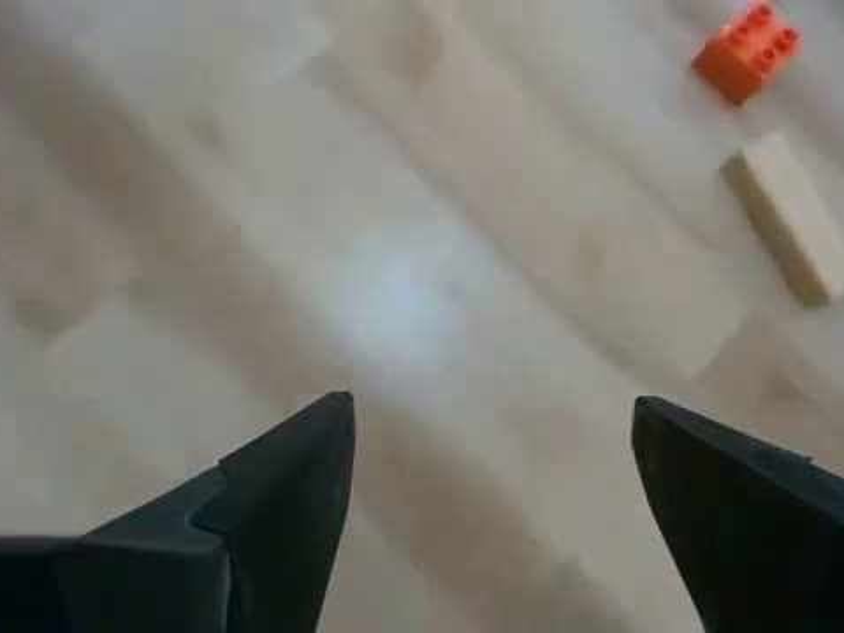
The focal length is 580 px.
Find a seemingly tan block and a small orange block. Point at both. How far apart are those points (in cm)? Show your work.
Seemingly tan block: at (814, 255), depth ≈ 24.4 cm
Small orange block: at (751, 46), depth ≈ 26.0 cm
Offset in the image plane ≈ 9.9 cm
Depth offset = 26.0 − 24.4 = 1.6 cm
Total distance = √(offset in the image plane² + depth offset²) = √(9.9² + 1.6²) = 10.0 cm
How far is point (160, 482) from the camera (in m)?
0.206
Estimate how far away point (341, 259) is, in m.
0.234
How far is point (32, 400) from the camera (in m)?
0.208
